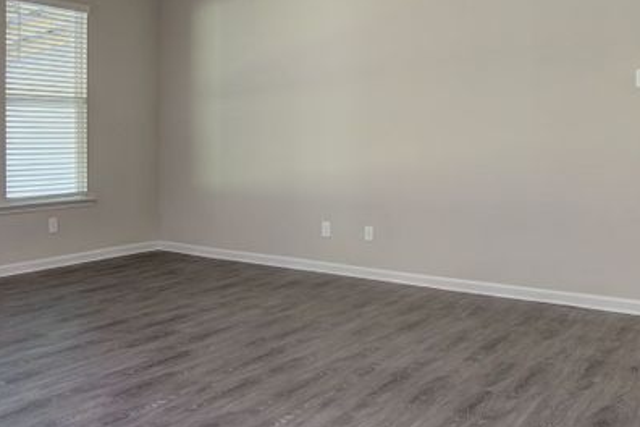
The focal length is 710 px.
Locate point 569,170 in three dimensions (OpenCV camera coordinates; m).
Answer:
(1.70, -0.32, 5.24)

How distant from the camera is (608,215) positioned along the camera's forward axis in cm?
513

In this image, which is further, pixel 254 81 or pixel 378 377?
pixel 254 81

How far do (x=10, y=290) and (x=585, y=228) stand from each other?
4169 mm

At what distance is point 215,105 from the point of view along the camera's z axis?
22.3 ft

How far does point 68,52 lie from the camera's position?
242 inches

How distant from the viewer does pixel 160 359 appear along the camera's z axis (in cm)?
380

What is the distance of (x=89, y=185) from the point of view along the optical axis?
6.49 m

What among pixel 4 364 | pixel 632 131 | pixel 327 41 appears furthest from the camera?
pixel 327 41

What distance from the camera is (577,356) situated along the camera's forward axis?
13.6 feet

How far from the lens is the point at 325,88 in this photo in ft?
20.2

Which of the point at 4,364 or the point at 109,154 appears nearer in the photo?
the point at 4,364

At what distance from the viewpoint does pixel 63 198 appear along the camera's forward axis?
6.24 m

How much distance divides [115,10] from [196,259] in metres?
2.53

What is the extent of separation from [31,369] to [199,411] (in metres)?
1.02

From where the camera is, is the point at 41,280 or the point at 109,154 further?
the point at 109,154

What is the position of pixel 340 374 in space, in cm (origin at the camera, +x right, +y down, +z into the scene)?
(8, 79, 370)

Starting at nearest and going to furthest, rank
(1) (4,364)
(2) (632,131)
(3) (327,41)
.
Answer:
(1) (4,364) → (2) (632,131) → (3) (327,41)

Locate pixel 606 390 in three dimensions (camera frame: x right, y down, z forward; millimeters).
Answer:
(1303, 803, 3647)

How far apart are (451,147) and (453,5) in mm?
1085

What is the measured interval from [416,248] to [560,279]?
1064mm

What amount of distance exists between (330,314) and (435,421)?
176 cm

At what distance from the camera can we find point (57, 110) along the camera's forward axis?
6.11 metres
